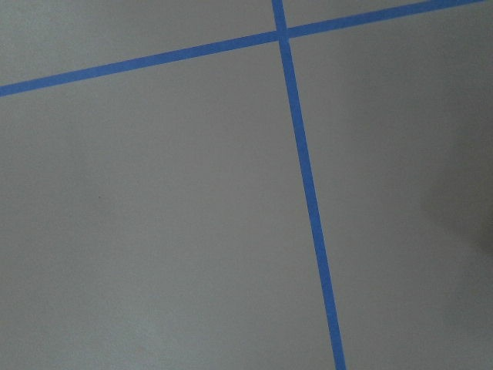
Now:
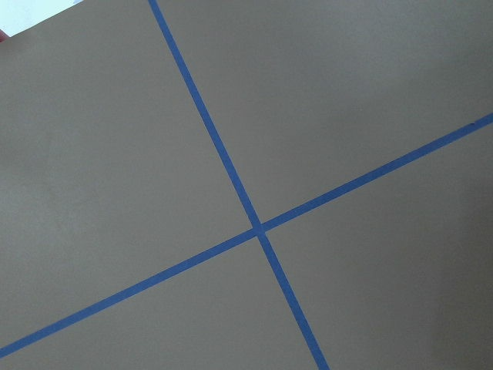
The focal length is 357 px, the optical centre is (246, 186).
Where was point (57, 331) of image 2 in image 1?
[35, 89]
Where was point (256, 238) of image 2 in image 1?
[276, 42]
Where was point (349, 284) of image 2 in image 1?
[362, 117]
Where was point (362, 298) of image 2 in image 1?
[370, 135]
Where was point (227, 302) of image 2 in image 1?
[227, 104]
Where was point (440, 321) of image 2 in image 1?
[440, 176]
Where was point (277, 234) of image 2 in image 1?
[301, 45]
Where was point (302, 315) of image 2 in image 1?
[303, 136]
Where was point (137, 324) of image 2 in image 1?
[125, 102]
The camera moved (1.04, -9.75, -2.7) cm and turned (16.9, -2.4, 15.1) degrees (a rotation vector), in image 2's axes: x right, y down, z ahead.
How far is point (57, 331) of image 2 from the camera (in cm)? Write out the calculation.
Match in image 1: (35, 89)
Lens distortion: small
Without the rotation = (35, 89) rotated by (-16.9, 2.4, -15.1) degrees = (54, 250)
Parallax in y = 250 - 331 = -81 px
Pixels from centre = 250 - 186 = 64 px
Depth = (focal length * move down - pixels from centre * move ahead) / parallax = (357 * (-9.75) - 64 * (-2.7)) / (-81) = (-3480.75 - (-172.8)) / (-81) = -3307.95 / (-81) = 40.8 cm
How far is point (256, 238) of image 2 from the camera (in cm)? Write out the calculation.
Match in image 1: (276, 42)
Lens distortion: small
Without the rotation = (276, 42) rotated by (-16.9, 2.4, -15.1) degrees = (266, 149)
Parallax in y = 149 - 238 = -89 px
Pixels from centre = 149 - 186 = -37 px
Depth = (focal length * move down - pixels from centre * move ahead) / parallax = (357 * (-9.75) - (-37) * (-2.7)) / (-89) = (-3480.75 - 99.9) / (-89) = -3580.65 / (-89) = 40.2 cm
